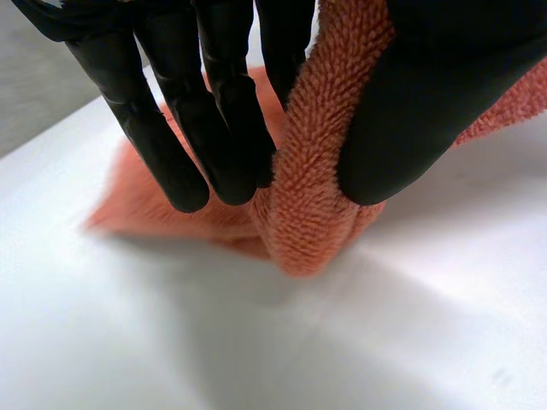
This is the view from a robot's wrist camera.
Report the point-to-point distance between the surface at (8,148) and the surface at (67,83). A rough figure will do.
Approximately 129 millimetres.
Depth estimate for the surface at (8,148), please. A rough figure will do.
About 480 millimetres.
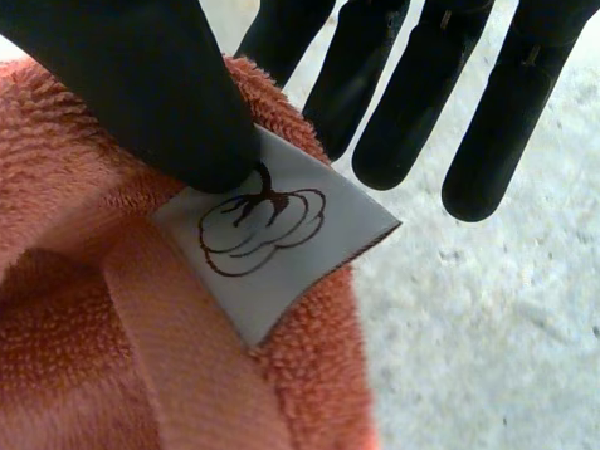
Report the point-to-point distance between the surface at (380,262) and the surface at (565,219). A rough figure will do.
Approximately 240 millimetres.
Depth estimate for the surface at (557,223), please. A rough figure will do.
About 616 millimetres.
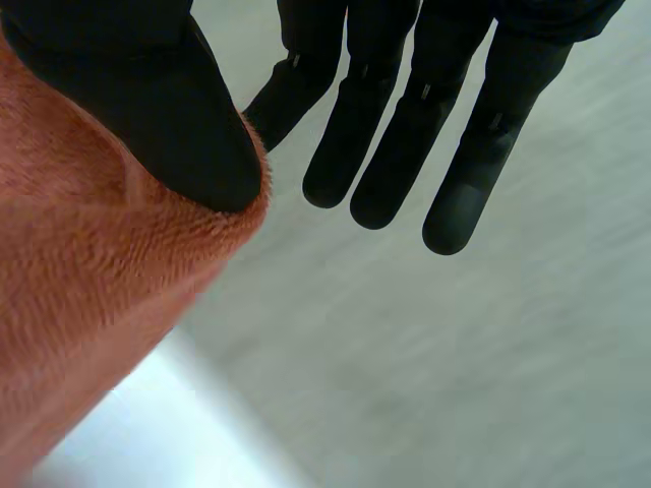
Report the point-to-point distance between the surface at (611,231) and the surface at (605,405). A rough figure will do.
Approximately 217 millimetres.
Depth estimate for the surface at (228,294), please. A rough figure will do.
About 563 millimetres.
